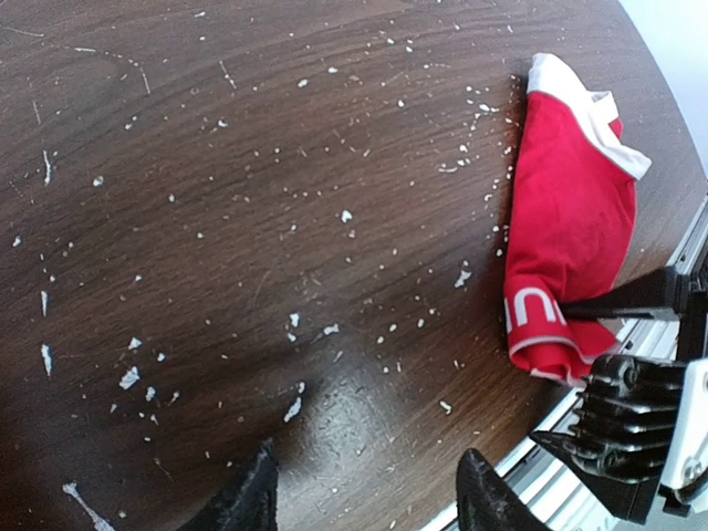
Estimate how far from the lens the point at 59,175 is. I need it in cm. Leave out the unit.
11.6
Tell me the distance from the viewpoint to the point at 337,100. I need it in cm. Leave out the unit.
16.8
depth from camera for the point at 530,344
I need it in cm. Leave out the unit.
16.0
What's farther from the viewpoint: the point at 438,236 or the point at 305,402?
point at 438,236
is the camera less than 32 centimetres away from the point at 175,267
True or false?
True
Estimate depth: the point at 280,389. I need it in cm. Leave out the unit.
14.3
